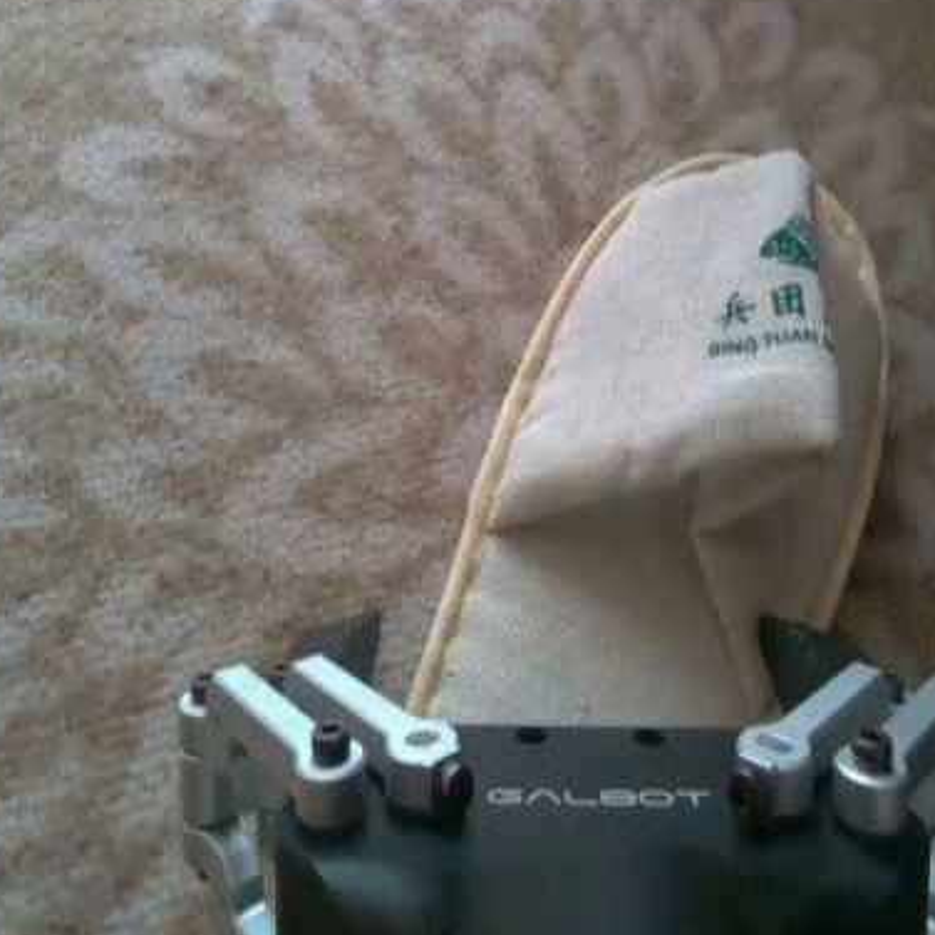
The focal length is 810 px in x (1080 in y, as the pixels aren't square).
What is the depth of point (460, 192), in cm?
30.0
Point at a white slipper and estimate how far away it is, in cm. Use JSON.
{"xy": [673, 489], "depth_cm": 20.2}
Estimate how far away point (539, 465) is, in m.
0.216
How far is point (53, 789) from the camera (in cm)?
18.6
